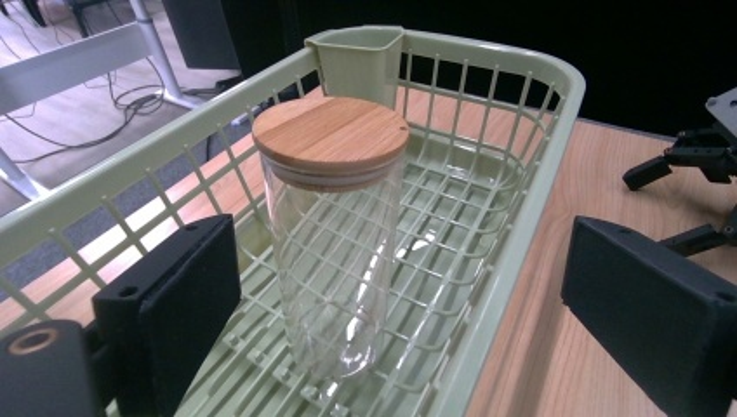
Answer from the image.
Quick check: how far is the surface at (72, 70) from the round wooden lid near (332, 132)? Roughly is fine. about 1.88 meters
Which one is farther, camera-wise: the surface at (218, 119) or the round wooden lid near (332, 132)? the surface at (218, 119)
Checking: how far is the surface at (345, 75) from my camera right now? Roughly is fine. about 0.33 meters
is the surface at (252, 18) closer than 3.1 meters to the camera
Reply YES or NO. YES
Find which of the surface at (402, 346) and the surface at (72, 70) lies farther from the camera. the surface at (72, 70)
